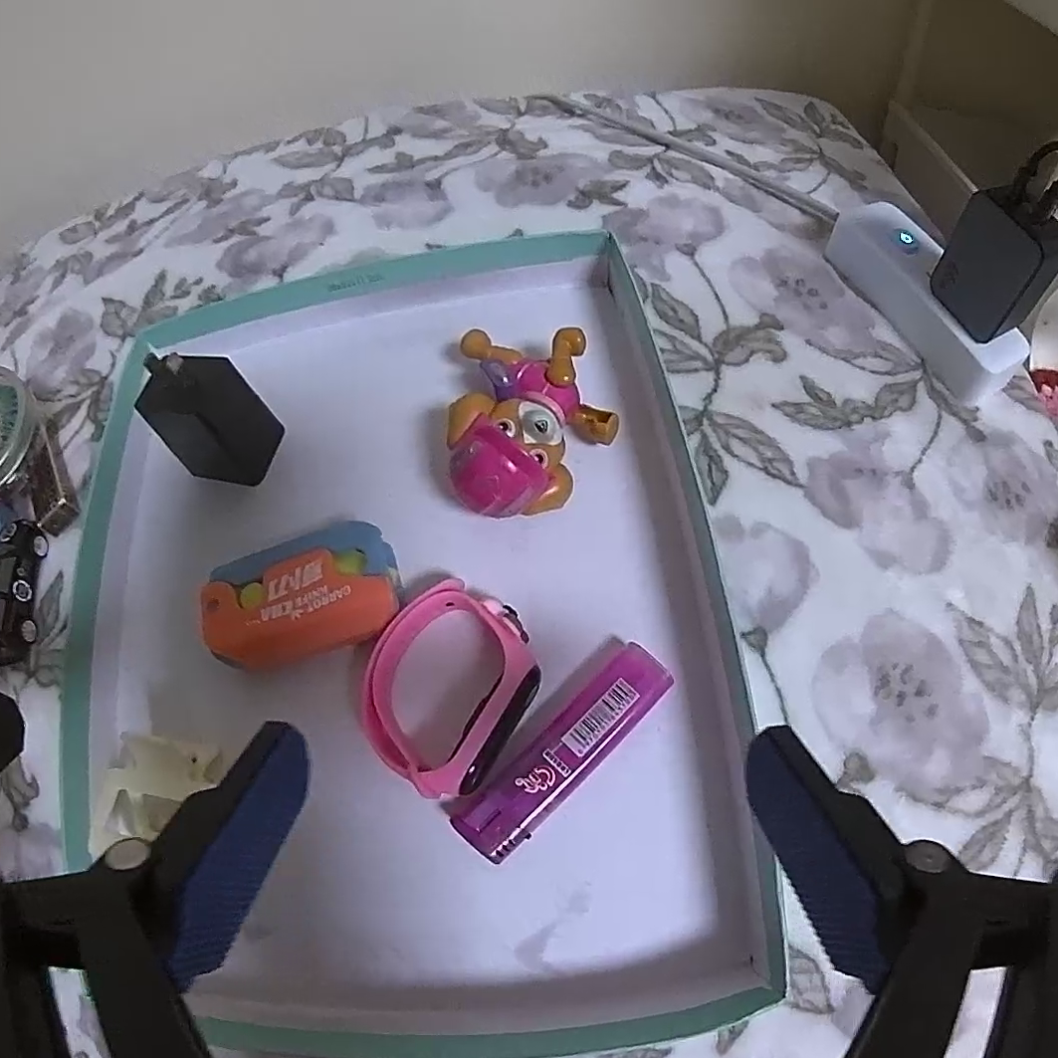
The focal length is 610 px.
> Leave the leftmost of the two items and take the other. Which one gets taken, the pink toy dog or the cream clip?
The pink toy dog
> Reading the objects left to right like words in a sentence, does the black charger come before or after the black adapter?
Before
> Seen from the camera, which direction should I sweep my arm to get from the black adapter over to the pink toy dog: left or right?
Left
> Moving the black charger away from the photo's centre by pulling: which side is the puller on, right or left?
Left
